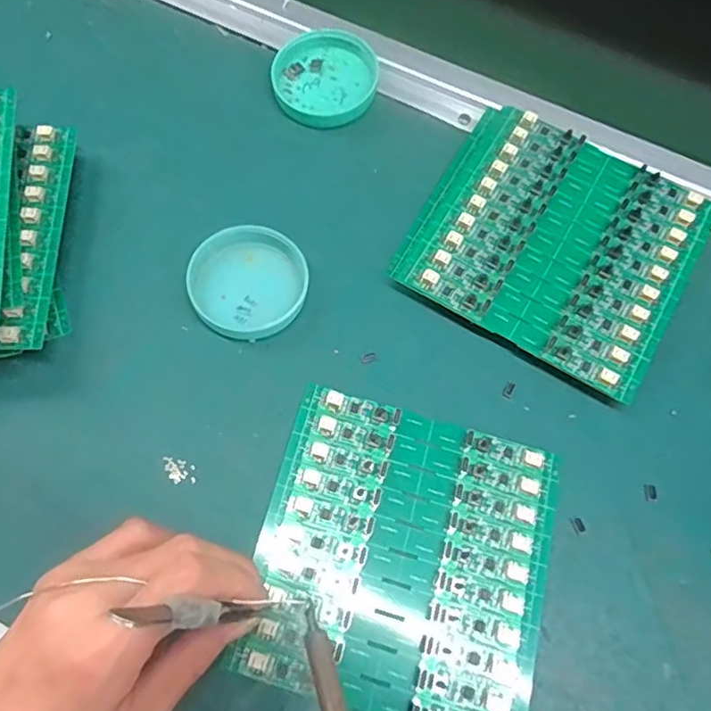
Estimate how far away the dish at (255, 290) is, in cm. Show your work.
Edge pixels: (185, 283), (309, 283)
True size ≈ 6.8 cm
Size in pixels = 309 - 185 = 124 px
Focal length ≈ 610 px
Depth = focal length × true size / size in pixels = 610 × 6.8 / 124 = 33.5 cm
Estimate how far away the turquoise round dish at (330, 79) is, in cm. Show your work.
Edge pixels: (270, 79), (378, 79)
True size ≈ 7.0 cm
Size in pixels = 378 - 270 = 108 px
Depth = focal length × true size / size in pixels = 610 × 7.0 / 108 = 39.5 cm
